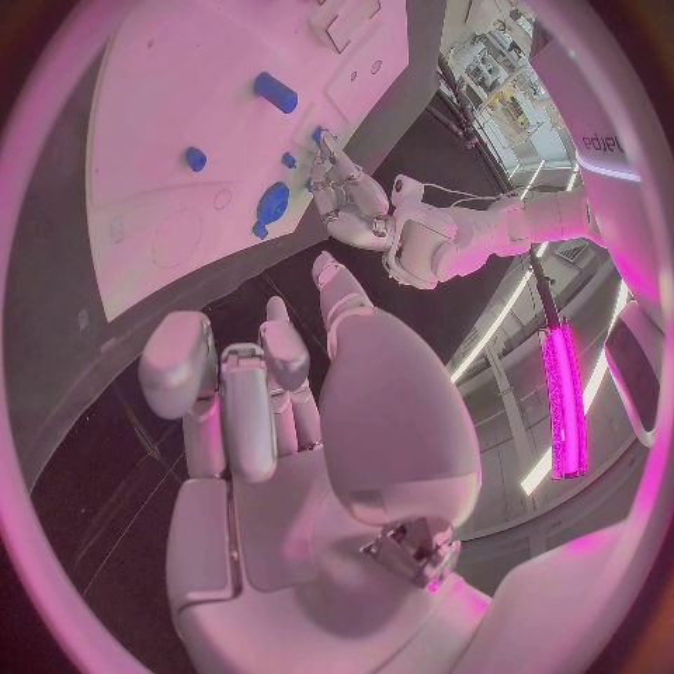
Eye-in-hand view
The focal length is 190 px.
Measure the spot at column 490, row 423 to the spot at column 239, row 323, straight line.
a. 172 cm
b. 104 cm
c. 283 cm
c. 283 cm
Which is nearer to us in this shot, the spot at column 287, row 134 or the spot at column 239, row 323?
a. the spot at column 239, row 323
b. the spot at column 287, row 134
b. the spot at column 287, row 134
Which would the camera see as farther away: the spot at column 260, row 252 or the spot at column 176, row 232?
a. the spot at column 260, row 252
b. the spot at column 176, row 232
a. the spot at column 260, row 252
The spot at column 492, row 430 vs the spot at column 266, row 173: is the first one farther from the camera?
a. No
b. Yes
b. Yes
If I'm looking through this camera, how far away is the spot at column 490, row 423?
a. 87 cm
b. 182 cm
b. 182 cm
